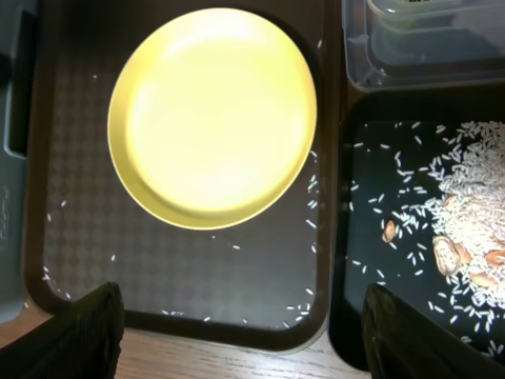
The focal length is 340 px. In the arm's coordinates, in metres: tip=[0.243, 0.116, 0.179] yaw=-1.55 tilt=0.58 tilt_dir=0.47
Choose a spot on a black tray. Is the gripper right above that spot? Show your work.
Black tray: pixel (184, 277)
Spot straight below the gripper: (304, 252)
Offset right in the picture ≈ -0.104 m
Offset up in the picture ≈ -0.025 m
Picture right, in the arm's axes = (cos(yaw), sin(yaw)) = (cos(-1.55), sin(-1.55)) = (0.021, -1.000)
Picture up, in the arm's axes = (-sin(yaw), cos(yaw)) = (1.000, 0.021)
Move = offset right × picture right + offset up × picture up = -0.104 × (0.021, -1.000) + (-0.025) × (1.000, 0.021) = (-0.027, 0.103) m
New position = tip + move = (0.243, 0.116) + (-0.027, 0.103) = (0.216, 0.219) m
Length of the move = √((-0.027)² + 0.103²) = 0.106 m
Lined up (within 0.02 m)? 0.106 ≥ 0.02, so no
